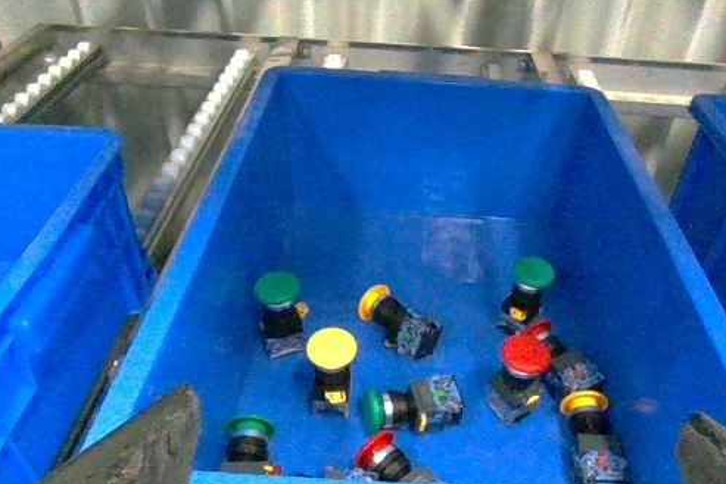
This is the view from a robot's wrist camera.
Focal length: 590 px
**To tow the red button near (523, 353) further from the centre of the photo, which side of it should the rope be tied to, left or right?
1) left
2) right**
2)

**In which direction, leftward or rightward from the camera, would a sideways sweep of the yellow button near (332, 350) bring it into contact with the red button near (523, 353)?
1) leftward
2) rightward**
2)

